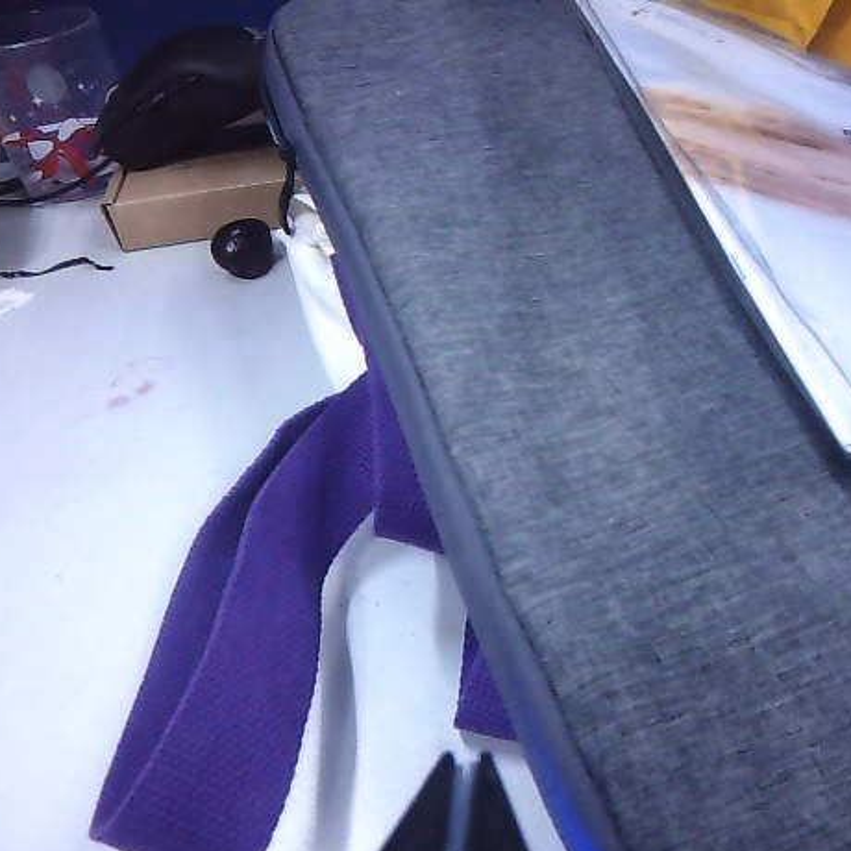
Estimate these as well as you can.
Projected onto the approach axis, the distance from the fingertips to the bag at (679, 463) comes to 9.2 centimetres.
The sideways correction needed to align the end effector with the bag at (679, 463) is 3.7 centimetres right.
